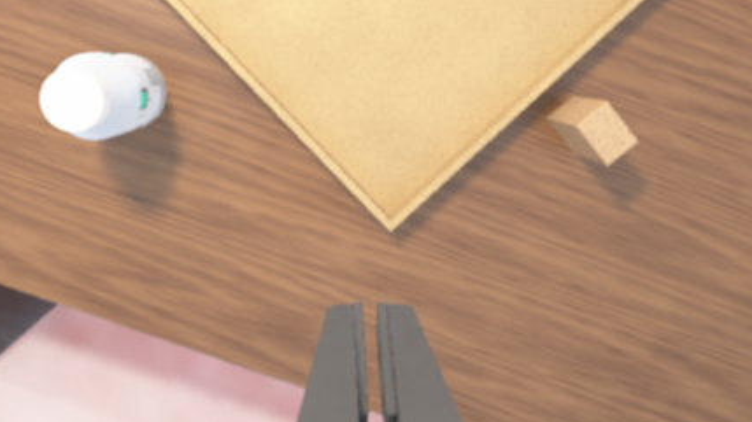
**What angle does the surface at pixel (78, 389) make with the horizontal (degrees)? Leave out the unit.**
90

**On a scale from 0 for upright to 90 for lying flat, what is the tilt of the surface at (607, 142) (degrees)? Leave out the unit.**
89

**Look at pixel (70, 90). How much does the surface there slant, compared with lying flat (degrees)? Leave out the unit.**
0

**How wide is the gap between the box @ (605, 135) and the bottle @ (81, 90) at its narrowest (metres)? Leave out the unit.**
0.241

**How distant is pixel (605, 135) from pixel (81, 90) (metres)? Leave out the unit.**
0.279

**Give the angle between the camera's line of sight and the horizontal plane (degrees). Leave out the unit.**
77

